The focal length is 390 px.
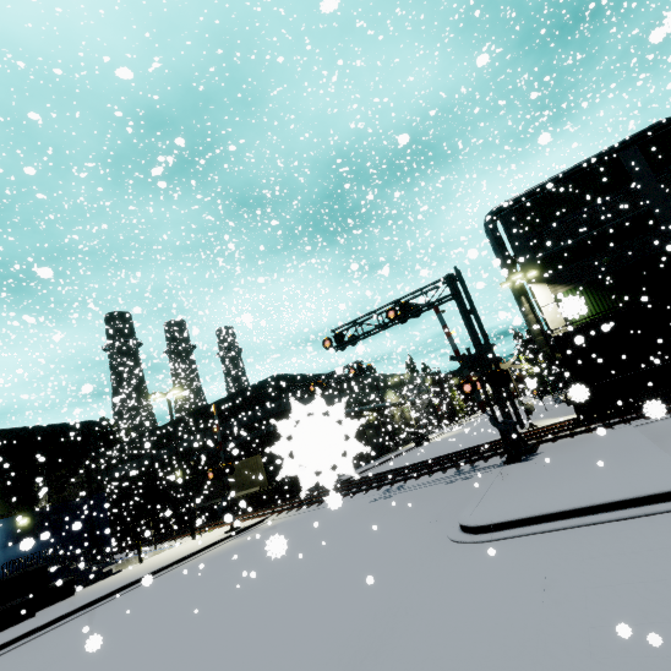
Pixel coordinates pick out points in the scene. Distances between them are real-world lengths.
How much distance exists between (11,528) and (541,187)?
1702 inches

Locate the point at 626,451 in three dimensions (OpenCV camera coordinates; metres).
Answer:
(9.07, 3.63, 11.88)

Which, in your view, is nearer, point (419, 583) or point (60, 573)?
point (419, 583)

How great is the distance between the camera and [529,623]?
17.5 feet

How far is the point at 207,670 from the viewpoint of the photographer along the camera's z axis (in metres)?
7.27

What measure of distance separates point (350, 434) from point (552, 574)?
7.87m

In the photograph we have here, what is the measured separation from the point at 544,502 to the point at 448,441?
3461cm

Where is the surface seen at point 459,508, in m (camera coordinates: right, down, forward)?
(4.09, 5.69, 12.72)

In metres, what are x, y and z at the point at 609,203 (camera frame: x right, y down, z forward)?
(18.05, -8.62, 25.04)

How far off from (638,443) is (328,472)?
1562 cm

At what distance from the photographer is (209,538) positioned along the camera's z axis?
23939 millimetres

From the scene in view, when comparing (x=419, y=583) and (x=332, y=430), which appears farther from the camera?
(x=419, y=583)

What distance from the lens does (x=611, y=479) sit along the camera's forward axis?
957cm

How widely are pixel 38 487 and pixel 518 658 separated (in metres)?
34.4

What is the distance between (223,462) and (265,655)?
18.5m

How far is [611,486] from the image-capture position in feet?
29.6

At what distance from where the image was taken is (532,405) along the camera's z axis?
87.2 feet

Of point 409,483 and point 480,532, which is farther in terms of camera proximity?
point 409,483

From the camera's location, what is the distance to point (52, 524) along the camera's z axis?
28631 millimetres

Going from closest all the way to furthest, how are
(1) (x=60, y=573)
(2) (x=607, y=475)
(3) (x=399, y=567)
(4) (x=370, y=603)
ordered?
(4) (x=370, y=603), (3) (x=399, y=567), (2) (x=607, y=475), (1) (x=60, y=573)

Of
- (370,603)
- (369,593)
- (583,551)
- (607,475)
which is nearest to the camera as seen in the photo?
(583,551)

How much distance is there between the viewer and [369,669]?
557 cm

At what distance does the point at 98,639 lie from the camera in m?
3.54
